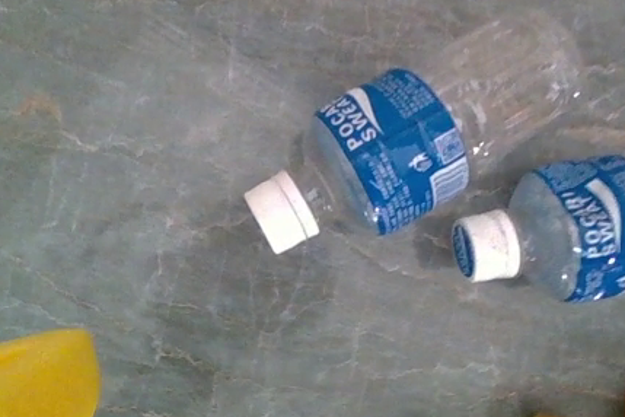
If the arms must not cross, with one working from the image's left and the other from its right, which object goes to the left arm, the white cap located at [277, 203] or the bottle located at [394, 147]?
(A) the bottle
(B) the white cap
B
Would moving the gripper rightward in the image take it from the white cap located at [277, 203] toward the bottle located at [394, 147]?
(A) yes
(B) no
A
